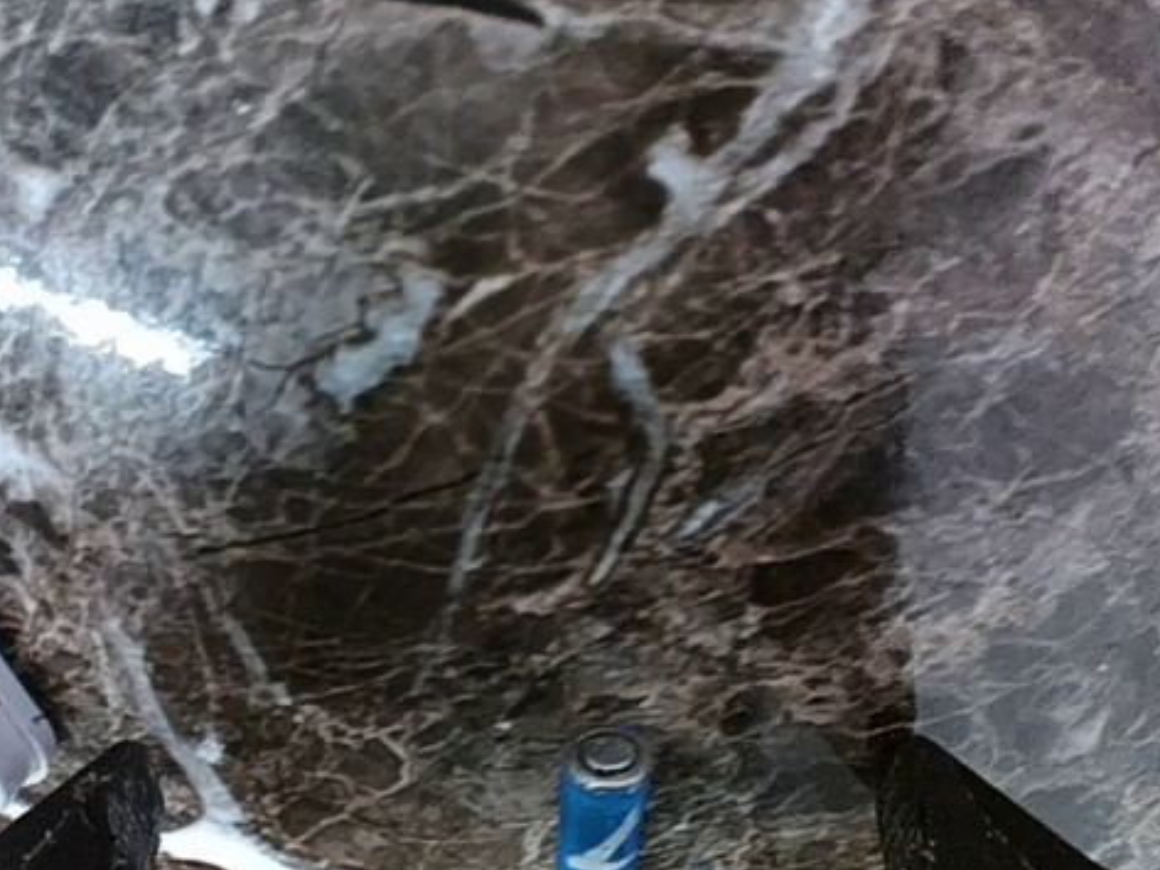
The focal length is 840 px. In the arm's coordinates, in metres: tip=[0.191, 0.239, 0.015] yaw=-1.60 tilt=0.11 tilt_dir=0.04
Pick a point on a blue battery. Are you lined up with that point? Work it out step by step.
Blue battery: at (608, 763)
Going straight down, the gripper lands at: (521, 784)
Offset right in the image: about 0.010 m
Offset up in the image: about 0.011 m
Image right, in the arm's axes = (cos(yaw), sin(yaw)) = (cos(-1.60), sin(-1.60)) = (-0.029, -1.000)
Image up, in the arm's axes = (-sin(yaw), cos(yaw)) = (1.000, -0.029)
Move = offset right * image right + offset up * image up = 0.010 * (-0.029, -1.000) + 0.011 * (1.000, -0.029) = (0.011, -0.010) m
Target = tip + move = (0.191, 0.239) + (0.011, -0.010) = (0.202, 0.229) m
Distance to move = sqrt(0.011^2 + (-0.010)^2) = 0.015 m
Lined up (within 0.02 m)? 0.015 < 0.02, so yes
